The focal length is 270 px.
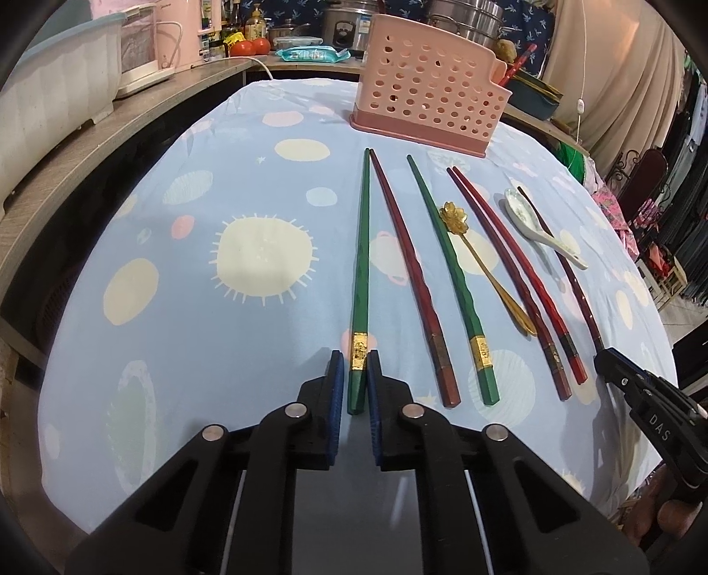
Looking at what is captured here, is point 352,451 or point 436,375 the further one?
point 436,375

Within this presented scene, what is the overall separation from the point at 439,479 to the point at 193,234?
18.6 cm

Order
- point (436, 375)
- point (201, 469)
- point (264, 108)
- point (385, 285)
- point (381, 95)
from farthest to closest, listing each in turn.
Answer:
point (264, 108) → point (381, 95) → point (385, 285) → point (436, 375) → point (201, 469)

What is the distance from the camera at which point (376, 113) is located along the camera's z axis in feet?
0.864

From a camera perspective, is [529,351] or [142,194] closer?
[529,351]

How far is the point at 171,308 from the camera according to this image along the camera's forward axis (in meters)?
0.127

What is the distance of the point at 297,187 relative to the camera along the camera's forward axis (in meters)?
0.200

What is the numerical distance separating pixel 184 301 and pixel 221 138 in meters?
0.207

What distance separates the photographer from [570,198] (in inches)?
12.15

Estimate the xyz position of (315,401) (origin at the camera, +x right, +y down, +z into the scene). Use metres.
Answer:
(-0.013, 0.038, 0.085)

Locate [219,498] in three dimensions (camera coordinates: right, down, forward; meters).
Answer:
(-0.034, 0.053, 0.046)

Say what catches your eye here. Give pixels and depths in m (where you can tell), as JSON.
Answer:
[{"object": "red chopstick", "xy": [411, 263], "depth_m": 0.169}, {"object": "gold flower spoon", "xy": [453, 216], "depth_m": 0.194}, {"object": "wooden shelf", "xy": [132, 128]}, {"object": "blue patterned tablecloth", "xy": [248, 186], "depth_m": 0.193}]

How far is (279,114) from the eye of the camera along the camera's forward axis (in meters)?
0.285

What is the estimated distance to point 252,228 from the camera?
6.62 inches

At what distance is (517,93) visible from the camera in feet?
1.976

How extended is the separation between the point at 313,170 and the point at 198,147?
13.7 centimetres

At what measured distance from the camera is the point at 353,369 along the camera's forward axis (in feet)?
0.411

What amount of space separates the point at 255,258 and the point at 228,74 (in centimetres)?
48.2
